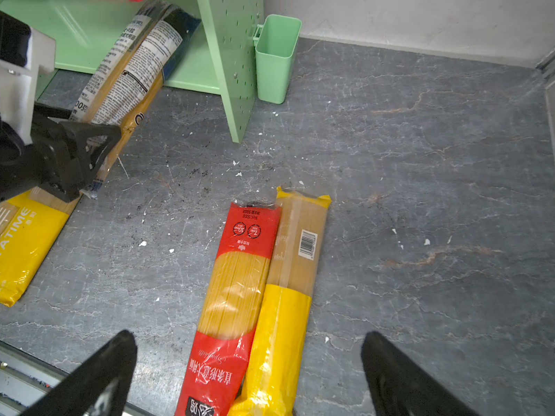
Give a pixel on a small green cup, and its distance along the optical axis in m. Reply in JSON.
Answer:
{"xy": [276, 58], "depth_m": 0.375}

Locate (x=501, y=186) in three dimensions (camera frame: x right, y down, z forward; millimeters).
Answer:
(360, -33, 424)

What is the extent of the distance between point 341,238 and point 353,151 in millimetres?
155

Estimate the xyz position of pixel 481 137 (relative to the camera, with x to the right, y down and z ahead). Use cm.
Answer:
(35.7, -11.6, 45.6)

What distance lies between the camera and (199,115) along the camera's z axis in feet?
1.508

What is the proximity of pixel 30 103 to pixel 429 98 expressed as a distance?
1.966ft

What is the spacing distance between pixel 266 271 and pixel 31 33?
324mm

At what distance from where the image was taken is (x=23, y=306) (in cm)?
32.8

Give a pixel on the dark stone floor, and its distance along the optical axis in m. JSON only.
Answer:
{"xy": [435, 180], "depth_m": 0.423}

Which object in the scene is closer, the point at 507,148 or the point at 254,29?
the point at 254,29

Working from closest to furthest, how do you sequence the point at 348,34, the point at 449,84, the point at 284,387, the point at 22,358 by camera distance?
the point at 284,387 < the point at 22,358 < the point at 449,84 < the point at 348,34

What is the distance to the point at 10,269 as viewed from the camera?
327mm

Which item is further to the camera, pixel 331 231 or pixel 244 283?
pixel 331 231

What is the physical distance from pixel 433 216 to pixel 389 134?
15.5 centimetres

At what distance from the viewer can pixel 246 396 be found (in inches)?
10.70

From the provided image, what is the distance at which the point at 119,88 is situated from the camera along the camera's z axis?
0.273m

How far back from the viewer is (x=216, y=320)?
307 mm

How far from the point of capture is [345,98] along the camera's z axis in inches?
18.92

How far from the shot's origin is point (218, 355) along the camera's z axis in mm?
288
